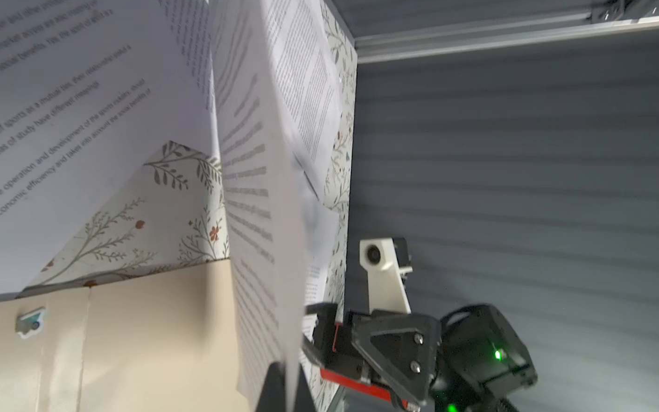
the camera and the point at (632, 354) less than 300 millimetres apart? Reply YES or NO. NO
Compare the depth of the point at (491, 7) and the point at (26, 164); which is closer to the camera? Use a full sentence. Comparing how far the point at (491, 7) and the point at (26, 164) are from the camera, the nearer is the point at (26, 164).
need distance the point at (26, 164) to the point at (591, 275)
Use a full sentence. The actual distance between the point at (26, 164) and the point at (591, 275) is close to 817 millimetres.
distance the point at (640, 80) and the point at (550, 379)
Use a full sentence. From the point at (640, 80) to the point at (550, 379) it is 528 millimetres.
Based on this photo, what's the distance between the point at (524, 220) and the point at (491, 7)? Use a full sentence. The Euclidean distance from the point at (524, 220) to the point at (491, 7) measures 377 millimetres.
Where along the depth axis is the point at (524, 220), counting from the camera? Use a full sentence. Along the camera's viewing axis, the point at (524, 220) is 680 millimetres out.
